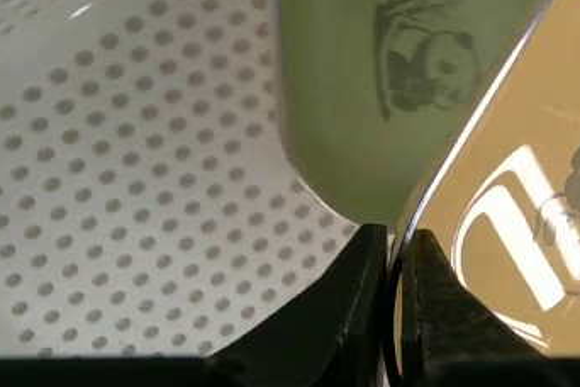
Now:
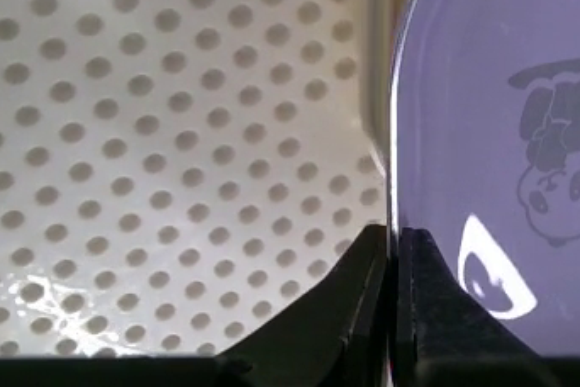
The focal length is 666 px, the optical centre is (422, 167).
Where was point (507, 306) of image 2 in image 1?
hidden
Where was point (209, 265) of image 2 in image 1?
[179, 268]
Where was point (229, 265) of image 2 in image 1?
[195, 268]
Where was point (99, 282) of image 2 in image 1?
[95, 282]
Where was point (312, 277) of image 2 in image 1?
[261, 278]
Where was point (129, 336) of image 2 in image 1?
[118, 328]
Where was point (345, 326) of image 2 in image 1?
on the gripper
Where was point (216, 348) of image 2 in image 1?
[187, 339]
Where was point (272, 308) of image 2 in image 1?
[230, 304]
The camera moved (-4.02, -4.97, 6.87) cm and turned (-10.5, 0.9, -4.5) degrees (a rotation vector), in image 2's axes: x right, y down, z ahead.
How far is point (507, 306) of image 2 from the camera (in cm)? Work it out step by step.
Match in image 1: hidden, so can't triangulate
Depth ≈ 18.4 cm
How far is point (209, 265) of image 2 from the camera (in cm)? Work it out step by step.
Match in image 1: (179, 268)
Lens distortion: small
Without the rotation = (179, 268) rotated by (10.5, -0.9, 4.5) degrees = (167, 126)
Shift in y = 126 - 265 = -139 px
Pixels from centre = 126 - 167 = -41 px
Depth = (focal length * move down - pixels from centre * move ahead) / shift = (666 * (-4.97) - (-41) * 6.87) / (-139) = (-3310.02 - (-281.67)) / (-139) = -3028.35 / (-139) = 21.8 cm
